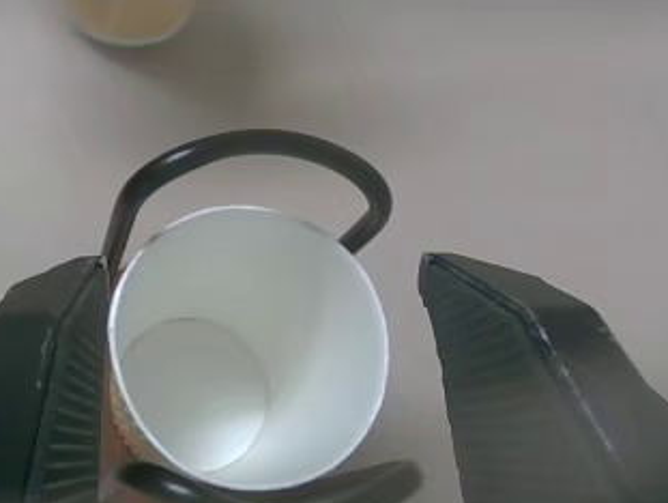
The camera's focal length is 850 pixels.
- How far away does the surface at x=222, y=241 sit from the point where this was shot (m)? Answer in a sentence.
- The surface at x=222, y=241 lies at roughly 0.24 metres from the camera.
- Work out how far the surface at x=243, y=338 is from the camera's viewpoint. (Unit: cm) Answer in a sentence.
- Along the camera's viewing axis, the surface at x=243, y=338 is 31 centimetres out.
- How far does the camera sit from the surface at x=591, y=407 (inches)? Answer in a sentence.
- The z-distance from the camera to the surface at x=591, y=407 is 3 inches.
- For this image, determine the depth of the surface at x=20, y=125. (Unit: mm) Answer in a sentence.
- The camera sees the surface at x=20, y=125 at a depth of 309 millimetres.
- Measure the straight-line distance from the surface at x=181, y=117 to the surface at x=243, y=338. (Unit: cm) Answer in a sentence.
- The vector from the surface at x=181, y=117 to the surface at x=243, y=338 has a length of 9 centimetres.
